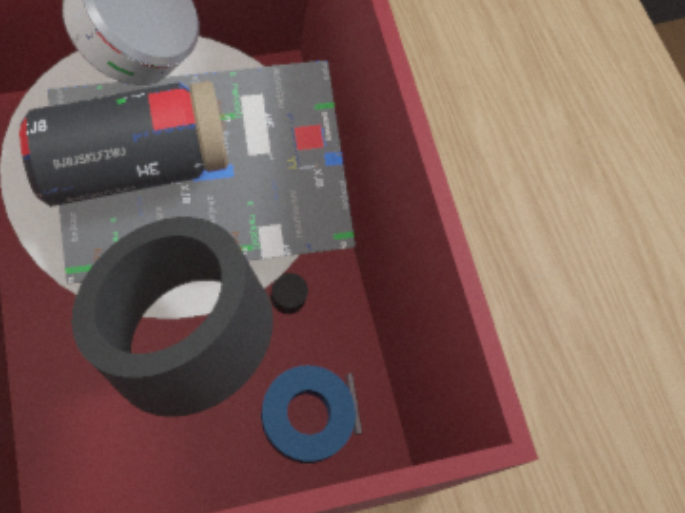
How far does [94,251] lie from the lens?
1.745 feet

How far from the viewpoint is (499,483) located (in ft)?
2.118

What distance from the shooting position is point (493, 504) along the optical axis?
0.640 meters

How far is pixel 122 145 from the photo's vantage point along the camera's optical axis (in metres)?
0.483

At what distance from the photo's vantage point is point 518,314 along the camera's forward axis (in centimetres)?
69.3

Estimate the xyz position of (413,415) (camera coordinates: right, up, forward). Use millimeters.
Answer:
(50, -111, 605)

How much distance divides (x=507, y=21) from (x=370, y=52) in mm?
302

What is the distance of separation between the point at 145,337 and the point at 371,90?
0.258m

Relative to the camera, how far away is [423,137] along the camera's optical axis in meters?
0.483

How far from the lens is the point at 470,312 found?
452mm

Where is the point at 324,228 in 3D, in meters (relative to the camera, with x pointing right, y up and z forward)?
(-0.012, 0.019, 0.559)

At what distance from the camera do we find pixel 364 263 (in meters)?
0.662

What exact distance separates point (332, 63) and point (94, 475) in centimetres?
35.2

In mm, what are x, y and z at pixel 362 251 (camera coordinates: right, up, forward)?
(15, 4, 661)

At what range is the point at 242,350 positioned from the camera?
45.3cm
